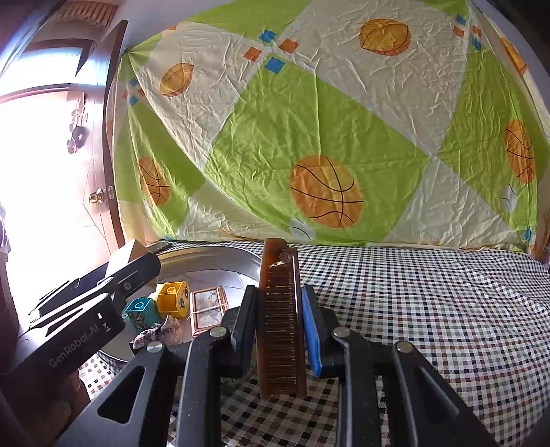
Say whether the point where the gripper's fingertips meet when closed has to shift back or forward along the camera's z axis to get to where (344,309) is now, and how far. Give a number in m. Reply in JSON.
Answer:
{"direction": "forward", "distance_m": 0.141}

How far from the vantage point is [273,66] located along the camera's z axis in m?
0.36

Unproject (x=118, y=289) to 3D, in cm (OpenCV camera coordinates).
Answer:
(-9.3, 3.1, 9.6)

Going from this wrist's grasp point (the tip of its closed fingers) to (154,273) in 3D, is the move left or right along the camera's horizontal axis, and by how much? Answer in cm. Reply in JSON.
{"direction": "left", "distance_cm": 9.0}

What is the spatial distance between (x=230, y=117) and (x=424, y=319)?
54.1cm

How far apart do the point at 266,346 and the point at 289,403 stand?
0.342ft

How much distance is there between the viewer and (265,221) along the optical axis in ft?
1.71

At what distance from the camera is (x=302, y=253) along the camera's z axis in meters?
0.46

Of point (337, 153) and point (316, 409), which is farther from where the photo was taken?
point (337, 153)

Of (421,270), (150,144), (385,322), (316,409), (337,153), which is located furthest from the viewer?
(150,144)

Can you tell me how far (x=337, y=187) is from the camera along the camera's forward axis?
0.42m

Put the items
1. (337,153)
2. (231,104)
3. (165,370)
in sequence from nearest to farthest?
(165,370), (337,153), (231,104)

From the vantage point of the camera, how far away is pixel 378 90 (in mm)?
320

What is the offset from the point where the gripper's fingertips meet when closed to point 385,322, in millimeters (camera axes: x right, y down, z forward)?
(137, 72, 100)

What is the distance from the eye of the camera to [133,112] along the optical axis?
0.51m

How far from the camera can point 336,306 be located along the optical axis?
0.911 ft

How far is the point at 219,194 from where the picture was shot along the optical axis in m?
0.54

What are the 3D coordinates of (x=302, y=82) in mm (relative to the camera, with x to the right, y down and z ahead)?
(53, -331, 361)

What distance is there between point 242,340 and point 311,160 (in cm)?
40.4

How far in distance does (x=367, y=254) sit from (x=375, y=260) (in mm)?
37

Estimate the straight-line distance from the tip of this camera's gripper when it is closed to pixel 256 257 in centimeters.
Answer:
17.2

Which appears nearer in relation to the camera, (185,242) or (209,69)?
(209,69)

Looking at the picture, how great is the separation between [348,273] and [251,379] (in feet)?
0.83

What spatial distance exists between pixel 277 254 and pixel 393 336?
0.18 metres

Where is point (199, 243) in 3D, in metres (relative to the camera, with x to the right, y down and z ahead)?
(-0.229, 0.021, 0.593)

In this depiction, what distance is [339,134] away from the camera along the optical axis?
0.38 meters
